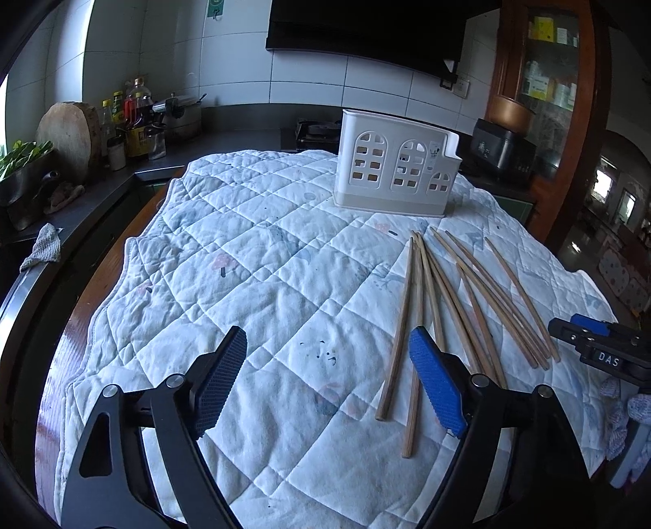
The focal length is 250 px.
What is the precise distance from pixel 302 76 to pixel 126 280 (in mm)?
1088

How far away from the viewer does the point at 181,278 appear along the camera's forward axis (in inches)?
8.94

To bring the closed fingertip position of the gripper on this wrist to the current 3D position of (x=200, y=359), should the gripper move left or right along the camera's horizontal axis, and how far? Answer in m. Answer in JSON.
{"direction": "left", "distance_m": 0.048}

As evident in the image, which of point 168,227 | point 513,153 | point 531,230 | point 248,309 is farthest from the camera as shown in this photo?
point 531,230

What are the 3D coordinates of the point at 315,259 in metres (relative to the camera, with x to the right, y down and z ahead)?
(-0.014, -0.005, 0.273)

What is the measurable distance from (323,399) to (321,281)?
4.71 inches

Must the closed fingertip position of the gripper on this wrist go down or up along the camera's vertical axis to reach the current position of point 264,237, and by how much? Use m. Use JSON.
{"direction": "up", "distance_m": 0.066}

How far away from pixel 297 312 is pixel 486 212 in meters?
0.468

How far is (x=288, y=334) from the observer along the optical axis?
0.638 ft

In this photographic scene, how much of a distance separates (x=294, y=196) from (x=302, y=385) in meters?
0.301

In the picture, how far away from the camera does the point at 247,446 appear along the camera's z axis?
121 mm

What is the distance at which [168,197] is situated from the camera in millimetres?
359

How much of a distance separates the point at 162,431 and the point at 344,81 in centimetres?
124.8

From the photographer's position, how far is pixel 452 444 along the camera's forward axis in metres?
0.128

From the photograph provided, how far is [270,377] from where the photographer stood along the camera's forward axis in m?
0.163

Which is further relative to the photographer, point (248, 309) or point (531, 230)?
point (531, 230)

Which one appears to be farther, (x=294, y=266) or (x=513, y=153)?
(x=513, y=153)

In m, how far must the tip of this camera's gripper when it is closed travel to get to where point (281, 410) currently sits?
0.071

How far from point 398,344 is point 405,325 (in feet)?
0.081

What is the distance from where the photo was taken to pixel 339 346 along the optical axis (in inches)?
7.47

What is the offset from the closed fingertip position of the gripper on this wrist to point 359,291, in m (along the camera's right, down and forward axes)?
(0.030, -0.008, 0.110)

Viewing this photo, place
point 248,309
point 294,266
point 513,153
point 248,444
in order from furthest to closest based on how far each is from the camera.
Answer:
point 513,153
point 294,266
point 248,309
point 248,444

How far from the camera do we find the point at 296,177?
455mm

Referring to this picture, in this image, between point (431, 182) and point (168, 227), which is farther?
point (431, 182)

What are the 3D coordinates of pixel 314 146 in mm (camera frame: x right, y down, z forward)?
(-44, -374, 744)

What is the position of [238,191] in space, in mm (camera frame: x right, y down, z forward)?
(-151, -122, 392)

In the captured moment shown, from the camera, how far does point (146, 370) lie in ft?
0.477
